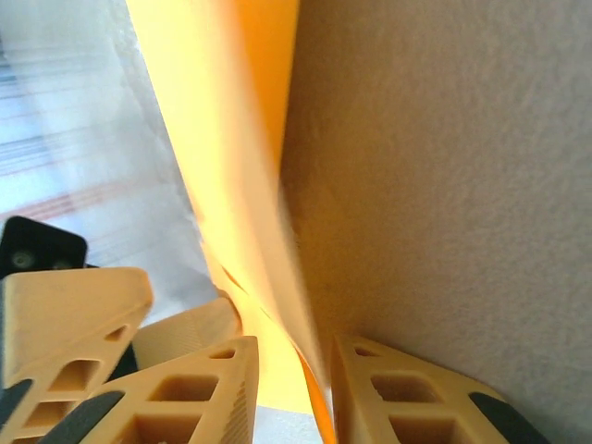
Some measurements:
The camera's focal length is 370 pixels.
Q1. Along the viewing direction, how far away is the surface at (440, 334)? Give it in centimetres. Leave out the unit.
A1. 7

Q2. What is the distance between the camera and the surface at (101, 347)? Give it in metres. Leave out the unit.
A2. 0.10

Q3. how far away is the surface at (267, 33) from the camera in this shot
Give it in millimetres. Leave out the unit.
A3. 73

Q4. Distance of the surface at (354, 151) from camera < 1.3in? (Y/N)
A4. N.

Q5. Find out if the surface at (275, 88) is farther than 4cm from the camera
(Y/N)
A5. Y.

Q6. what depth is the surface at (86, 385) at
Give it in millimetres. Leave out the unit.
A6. 104

